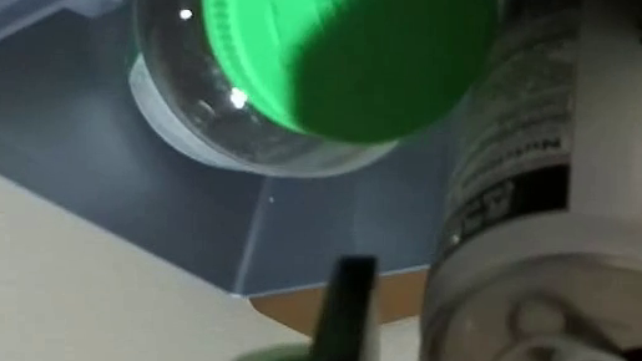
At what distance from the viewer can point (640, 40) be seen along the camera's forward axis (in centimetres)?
17.8

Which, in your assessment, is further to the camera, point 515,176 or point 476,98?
point 476,98

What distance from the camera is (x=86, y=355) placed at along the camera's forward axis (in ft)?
3.90

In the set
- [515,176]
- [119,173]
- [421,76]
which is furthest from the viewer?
[119,173]

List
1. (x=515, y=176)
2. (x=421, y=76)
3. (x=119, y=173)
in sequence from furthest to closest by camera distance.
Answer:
(x=119, y=173) > (x=421, y=76) > (x=515, y=176)

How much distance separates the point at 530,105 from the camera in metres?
0.18

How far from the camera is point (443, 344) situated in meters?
0.17

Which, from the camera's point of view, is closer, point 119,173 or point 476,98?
point 476,98

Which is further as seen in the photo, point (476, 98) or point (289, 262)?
point (289, 262)

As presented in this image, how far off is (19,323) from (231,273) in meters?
0.89

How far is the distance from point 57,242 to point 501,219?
3.644 ft

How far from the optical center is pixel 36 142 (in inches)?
11.54

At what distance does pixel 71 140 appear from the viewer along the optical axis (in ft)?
0.97

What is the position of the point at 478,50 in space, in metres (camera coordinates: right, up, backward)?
(0.034, 0.028, -0.195)

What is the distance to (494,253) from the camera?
156 mm

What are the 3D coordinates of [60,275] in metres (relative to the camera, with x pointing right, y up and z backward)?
(-0.319, -0.119, -1.200)

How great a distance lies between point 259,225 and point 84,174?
6.5cm

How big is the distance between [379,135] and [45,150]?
0.14 m

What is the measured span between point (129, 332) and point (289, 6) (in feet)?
3.58

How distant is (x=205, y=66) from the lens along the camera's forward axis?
0.23 metres

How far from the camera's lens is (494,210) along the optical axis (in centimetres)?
16.4

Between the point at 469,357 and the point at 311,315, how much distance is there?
1.03 metres

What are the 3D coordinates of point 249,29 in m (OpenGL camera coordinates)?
(-0.013, 0.030, -0.184)
